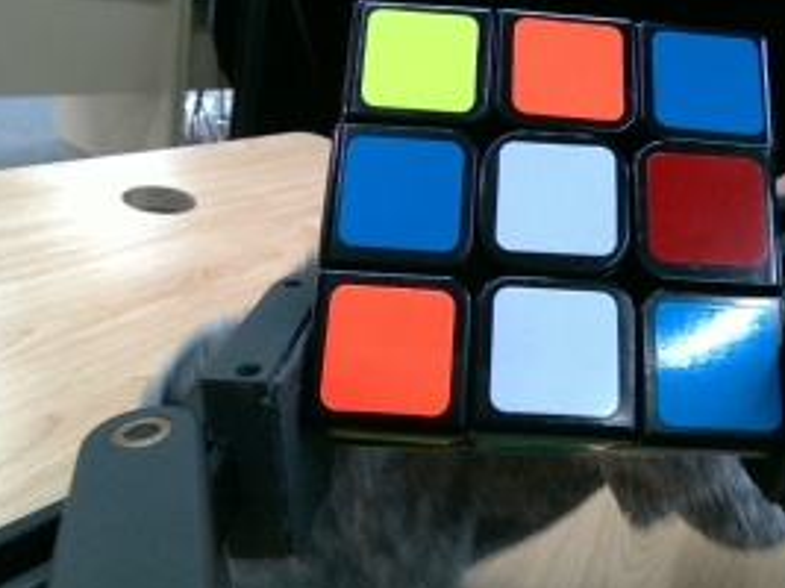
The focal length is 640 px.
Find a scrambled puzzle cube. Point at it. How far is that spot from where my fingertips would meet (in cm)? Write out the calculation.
Where the fingertips would meet: at (518, 342), depth: about 11.4 cm
Scrambled puzzle cube: at (548, 313), depth: about 8.4 cm
Forward = object depth - fingertip depth = 8.4 - 11.4 = -3.0 cm
Right of the fingertips: about 0.1 cm
Down from the fingertips: about -0.6 cm
Distance = sqrt(forward^2 + right^2 + down^2) = sqrt((-3.0)^2 + 0.1^2 + (-0.6)^2) = 3.1 cm
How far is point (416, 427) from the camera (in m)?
0.082
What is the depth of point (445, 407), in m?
0.081
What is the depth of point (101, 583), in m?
0.051
